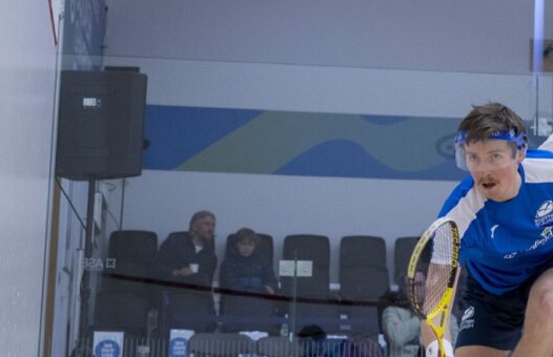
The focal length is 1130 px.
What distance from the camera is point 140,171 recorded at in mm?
4367

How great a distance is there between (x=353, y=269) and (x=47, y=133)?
128 centimetres

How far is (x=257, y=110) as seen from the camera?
457 centimetres

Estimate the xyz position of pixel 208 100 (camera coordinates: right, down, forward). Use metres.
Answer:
(-0.27, -0.31, 4.56)

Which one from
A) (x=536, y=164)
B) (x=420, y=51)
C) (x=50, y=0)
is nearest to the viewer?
(x=536, y=164)

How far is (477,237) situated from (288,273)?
2.15m

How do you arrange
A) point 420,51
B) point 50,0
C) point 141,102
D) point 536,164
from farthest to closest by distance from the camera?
point 420,51
point 141,102
point 50,0
point 536,164

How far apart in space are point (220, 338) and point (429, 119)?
1273 millimetres

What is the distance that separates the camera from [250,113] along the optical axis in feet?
14.9

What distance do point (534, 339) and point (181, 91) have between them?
2744 millimetres

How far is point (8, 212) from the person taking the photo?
9.13 ft

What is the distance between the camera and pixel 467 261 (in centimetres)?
236

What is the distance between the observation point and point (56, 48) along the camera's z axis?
4086mm

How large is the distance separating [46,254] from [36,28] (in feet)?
3.05

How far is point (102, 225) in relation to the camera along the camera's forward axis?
4264mm

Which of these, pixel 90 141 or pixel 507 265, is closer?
pixel 507 265

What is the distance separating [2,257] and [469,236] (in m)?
1.14

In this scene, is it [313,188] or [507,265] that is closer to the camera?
[507,265]

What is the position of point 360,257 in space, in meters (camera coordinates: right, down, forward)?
(0.33, 0.31, 4.38)

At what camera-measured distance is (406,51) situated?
22.6ft

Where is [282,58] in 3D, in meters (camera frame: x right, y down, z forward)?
(0.03, -0.71, 6.69)

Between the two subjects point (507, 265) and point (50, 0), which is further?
point (50, 0)

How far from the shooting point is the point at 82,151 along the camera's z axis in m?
4.18
